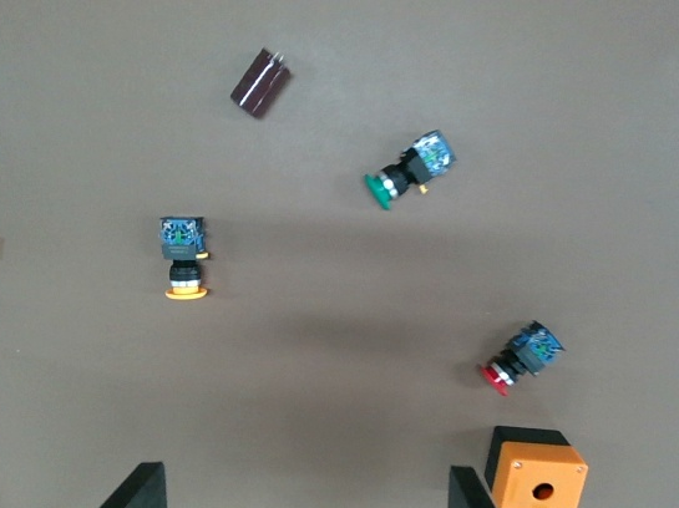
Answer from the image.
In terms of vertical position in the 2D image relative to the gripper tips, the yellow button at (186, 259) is further up.
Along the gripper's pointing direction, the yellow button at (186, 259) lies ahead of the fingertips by 30.1 cm.
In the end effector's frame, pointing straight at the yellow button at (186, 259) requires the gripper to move up.
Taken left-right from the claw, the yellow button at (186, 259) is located 13.4 cm left.
